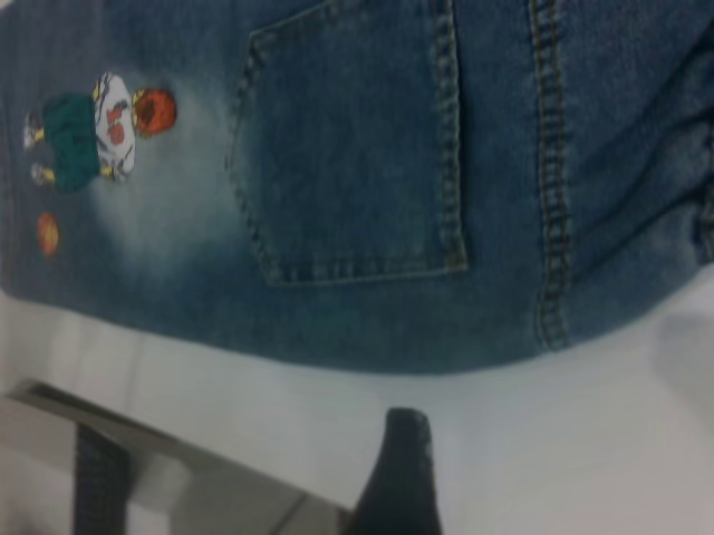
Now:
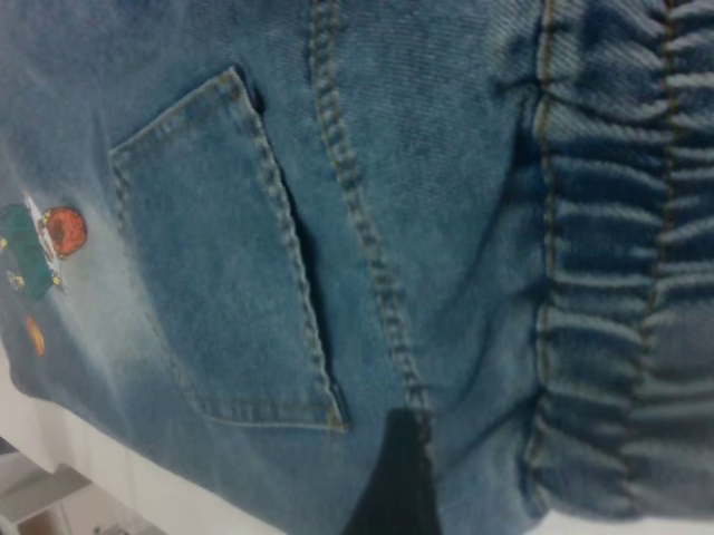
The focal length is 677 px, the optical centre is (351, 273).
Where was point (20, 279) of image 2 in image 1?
[50, 172]
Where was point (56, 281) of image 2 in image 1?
[106, 171]
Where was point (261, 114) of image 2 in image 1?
[444, 1]
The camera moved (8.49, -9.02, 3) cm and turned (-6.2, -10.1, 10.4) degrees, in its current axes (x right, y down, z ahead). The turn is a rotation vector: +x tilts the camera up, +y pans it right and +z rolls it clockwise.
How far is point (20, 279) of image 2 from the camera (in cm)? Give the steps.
Same point in image 1: (50, 172)
Lens distortion: small
Without the rotation = (50, 172) rotated by (6.2, 10.1, -10.4) degrees = (161, 148)
Parallax in x = 161 - 20 = 141 px
Pixels from centre = 161 - 351 = -190 px
Depth = (focal length × move right - pixels from centre × move ahead) / parallax = (677 × 8.49 - (-190) × 3) / 141 = (5747.73 - (-570)) / 141 = 6317.73 / 141 = 44.8 cm
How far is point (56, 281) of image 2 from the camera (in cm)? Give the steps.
Same point in image 1: (106, 171)
Lens distortion: small
Without the rotation = (106, 171) rotated by (6.2, 10.1, -10.4) degrees = (210, 136)
Parallax in x = 210 - 56 = 154 px
Pixels from centre = 210 - 351 = -141 px
Depth = (focal length × move right - pixels from centre × move ahead) / parallax = (677 × 8.49 - (-141) × 3) / 154 = (5747.73 - (-423)) / 154 = 6170.73 / 154 = 40.1 cm
